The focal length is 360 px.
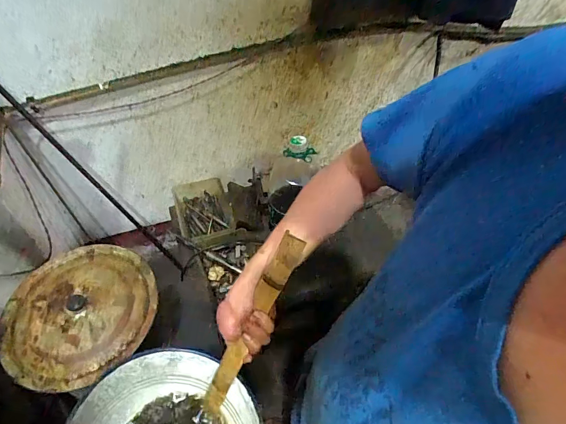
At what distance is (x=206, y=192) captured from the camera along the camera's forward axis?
4.243ft

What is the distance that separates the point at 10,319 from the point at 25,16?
27.25 inches

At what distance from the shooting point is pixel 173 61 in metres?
1.003

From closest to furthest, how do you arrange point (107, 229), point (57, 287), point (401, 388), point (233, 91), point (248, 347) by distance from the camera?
1. point (401, 388)
2. point (248, 347)
3. point (57, 287)
4. point (233, 91)
5. point (107, 229)

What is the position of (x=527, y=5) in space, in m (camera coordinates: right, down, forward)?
(0.916, -0.781, 1.413)

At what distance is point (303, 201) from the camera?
490 millimetres

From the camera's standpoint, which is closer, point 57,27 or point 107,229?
point 57,27

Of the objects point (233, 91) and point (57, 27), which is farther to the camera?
point (233, 91)

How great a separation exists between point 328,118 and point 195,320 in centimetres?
99.6

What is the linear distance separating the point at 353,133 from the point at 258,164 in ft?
1.427

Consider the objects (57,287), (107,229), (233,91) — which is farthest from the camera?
(107,229)

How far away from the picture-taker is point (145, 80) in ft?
3.352

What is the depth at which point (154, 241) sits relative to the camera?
4.997ft

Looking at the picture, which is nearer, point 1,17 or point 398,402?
point 398,402

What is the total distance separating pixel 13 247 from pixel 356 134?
52.08 inches

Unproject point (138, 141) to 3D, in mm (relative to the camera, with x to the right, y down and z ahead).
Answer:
(-491, -239, 1170)

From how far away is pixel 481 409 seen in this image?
206 mm

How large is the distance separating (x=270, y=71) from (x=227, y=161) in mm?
396

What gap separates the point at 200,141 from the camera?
4.231 feet

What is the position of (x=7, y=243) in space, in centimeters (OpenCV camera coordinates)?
(-78.0, 8.8, 94.8)

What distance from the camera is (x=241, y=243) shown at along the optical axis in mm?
1141

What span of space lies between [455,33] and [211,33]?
36.41 inches

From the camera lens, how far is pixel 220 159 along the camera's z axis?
139.1 cm
